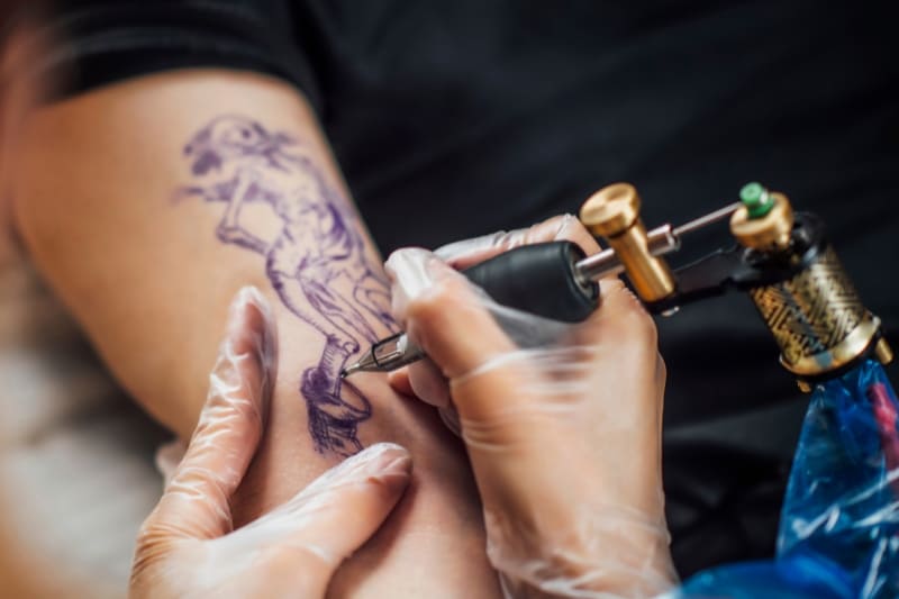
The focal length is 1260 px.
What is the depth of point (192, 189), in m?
0.501
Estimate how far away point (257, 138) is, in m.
0.514
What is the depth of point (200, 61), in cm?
52.0
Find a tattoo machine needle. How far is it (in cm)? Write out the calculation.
Pixel: (539, 283)
Edge pixels: (341, 374), (738, 206)
Apparent size = sqrt((738 - 341)^2 + (374 - 206)^2) = 431 px
Actual size: about 13.4 cm
Depth = focal length * actual size / apparent size = 1260 * 13.4 / 431 = 39.2 cm
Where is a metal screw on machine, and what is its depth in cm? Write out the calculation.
Pixel: (628, 238)
Edge pixels: (599, 190), (663, 298)
Apparent size = sqrt((663 - 599)^2 + (298 - 190)^2) = 126 px
Actual size: about 3.7 cm
Depth = focal length * actual size / apparent size = 1260 * 3.7 / 126 = 37.0 cm
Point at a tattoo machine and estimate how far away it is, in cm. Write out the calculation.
Pixel: (747, 264)
Edge pixels: (347, 368), (855, 291)
Apparent size = sqrt((855 - 347)^2 + (368 - 291)^2) = 514 px
Actual size: about 15.2 cm
Depth = focal length * actual size / apparent size = 1260 * 15.2 / 514 = 37.3 cm
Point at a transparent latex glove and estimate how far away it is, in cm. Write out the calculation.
Pixel: (217, 472)
Edge pixels: (235, 596), (262, 297)
Apparent size = sqrt((262 - 235)^2 + (596 - 297)^2) = 300 px
Actual size: about 9.9 cm
Depth = focal length * actual size / apparent size = 1260 * 9.9 / 300 = 41.6 cm
